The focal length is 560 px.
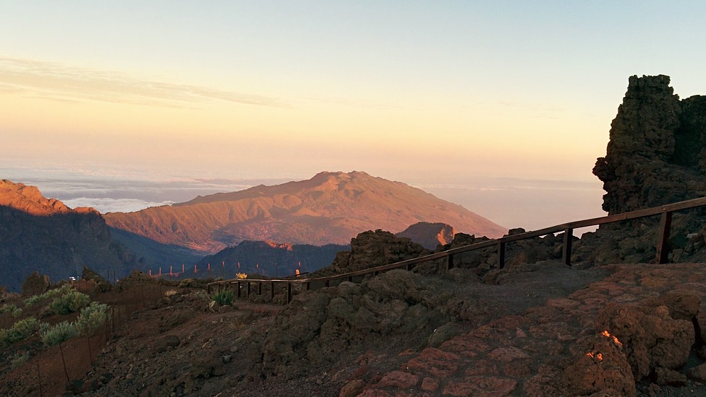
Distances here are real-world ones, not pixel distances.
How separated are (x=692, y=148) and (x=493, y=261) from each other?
23.3 ft

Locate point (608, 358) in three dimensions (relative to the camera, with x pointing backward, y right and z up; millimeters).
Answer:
(-4207, 1998, -1249)

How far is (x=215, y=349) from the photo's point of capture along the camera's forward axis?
28.7ft

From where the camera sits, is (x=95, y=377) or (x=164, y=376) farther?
(x=95, y=377)

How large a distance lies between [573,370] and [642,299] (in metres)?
2.42

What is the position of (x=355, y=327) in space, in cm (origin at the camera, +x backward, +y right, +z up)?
(-696, 4, -162)

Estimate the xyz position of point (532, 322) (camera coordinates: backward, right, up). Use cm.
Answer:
(-589, 194, -134)

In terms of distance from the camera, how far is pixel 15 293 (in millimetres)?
30545

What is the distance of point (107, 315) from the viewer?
14.2m

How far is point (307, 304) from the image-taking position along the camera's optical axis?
7793mm

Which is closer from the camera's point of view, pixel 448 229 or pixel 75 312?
pixel 75 312

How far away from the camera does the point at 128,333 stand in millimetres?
12760

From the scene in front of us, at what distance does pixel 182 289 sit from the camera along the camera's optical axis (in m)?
19.8

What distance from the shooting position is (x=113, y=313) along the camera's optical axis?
14.2 metres

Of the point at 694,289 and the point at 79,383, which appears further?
the point at 79,383

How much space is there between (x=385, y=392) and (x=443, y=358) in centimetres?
78

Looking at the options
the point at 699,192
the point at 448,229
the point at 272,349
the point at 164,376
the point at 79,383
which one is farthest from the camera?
the point at 448,229

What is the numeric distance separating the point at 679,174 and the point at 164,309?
46.1 ft

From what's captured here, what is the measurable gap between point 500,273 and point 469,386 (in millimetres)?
4266

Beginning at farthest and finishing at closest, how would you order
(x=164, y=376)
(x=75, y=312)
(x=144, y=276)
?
(x=144, y=276) → (x=75, y=312) → (x=164, y=376)

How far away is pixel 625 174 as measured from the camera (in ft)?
50.5

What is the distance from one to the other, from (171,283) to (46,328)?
854 centimetres

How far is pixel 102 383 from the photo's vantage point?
397 inches
